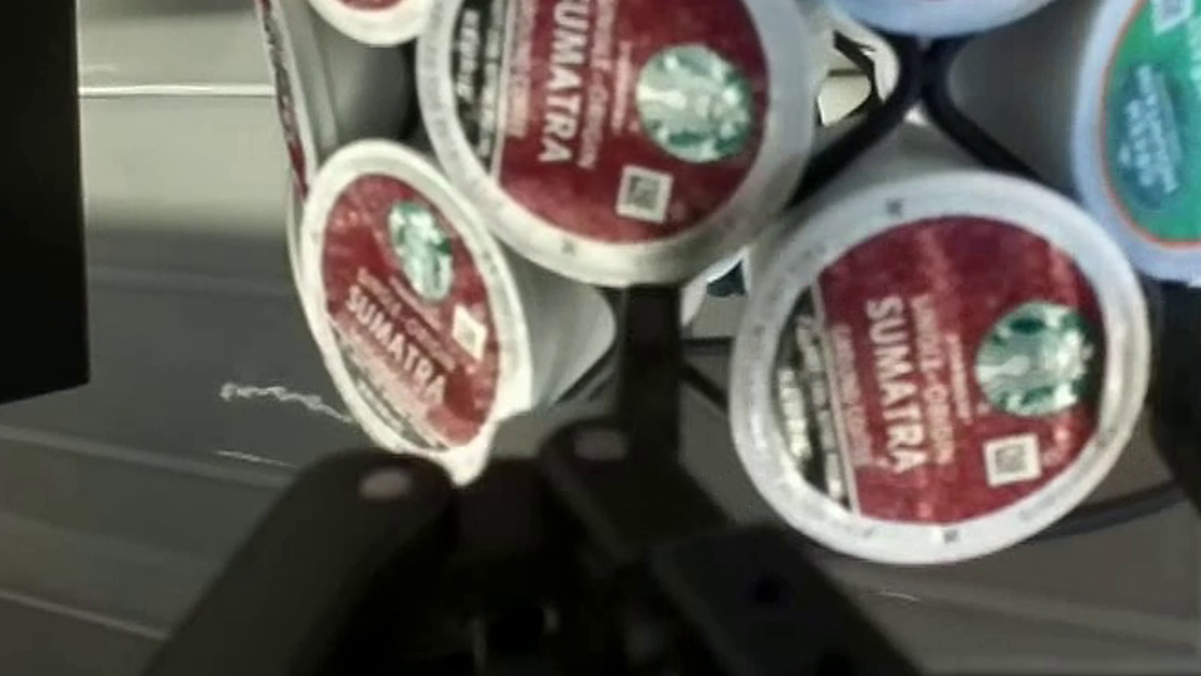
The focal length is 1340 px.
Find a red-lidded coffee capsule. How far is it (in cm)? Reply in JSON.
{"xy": [947, 372], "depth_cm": 15.6}
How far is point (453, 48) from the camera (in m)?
0.167
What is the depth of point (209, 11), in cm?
72.1
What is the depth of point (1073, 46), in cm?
16.0
